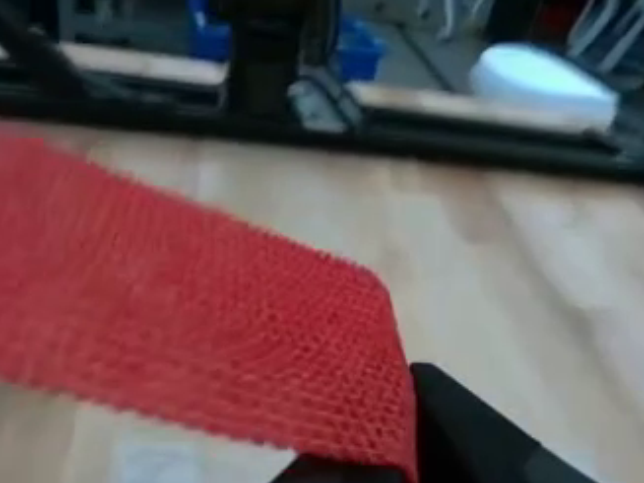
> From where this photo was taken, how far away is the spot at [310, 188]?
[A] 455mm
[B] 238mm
[A] 455mm
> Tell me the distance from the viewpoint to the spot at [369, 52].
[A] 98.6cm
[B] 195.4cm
[B] 195.4cm
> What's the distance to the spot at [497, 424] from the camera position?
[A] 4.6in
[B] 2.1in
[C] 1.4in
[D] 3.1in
[D] 3.1in
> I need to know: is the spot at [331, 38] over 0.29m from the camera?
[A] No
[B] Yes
[B] Yes
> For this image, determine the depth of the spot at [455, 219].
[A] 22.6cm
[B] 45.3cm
[B] 45.3cm
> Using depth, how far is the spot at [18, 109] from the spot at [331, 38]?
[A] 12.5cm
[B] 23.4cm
[B] 23.4cm
